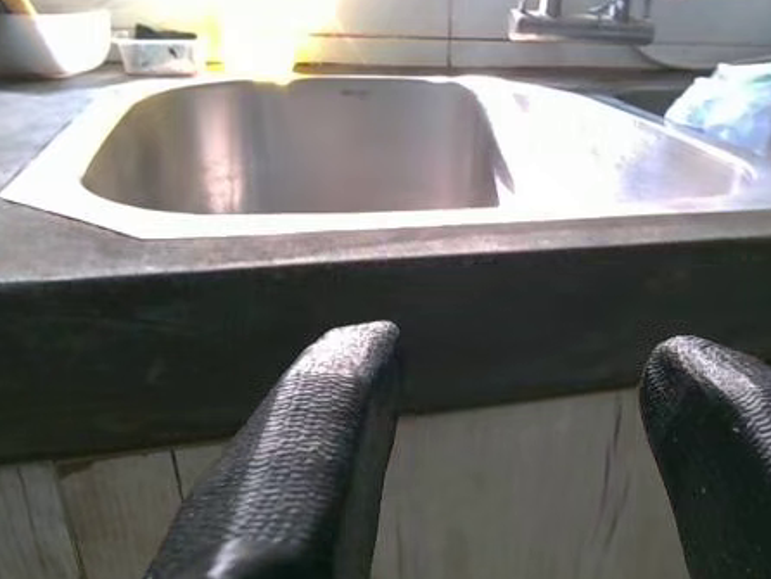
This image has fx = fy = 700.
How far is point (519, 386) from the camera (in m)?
0.345
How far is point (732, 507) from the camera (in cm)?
7.4
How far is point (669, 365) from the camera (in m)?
0.097
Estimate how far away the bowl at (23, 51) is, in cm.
62.0
